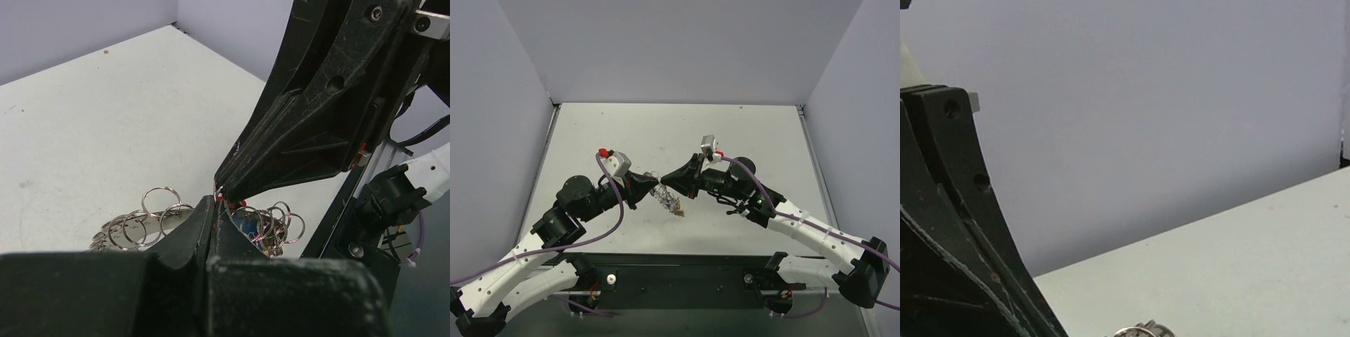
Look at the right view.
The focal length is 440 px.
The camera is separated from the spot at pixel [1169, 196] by 763 mm.
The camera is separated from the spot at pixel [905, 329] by 159 mm.
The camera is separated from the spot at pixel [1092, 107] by 663 mm.
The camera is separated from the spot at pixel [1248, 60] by 721 mm.
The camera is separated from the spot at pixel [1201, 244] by 716 mm.
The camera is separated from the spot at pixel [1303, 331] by 525 mm.
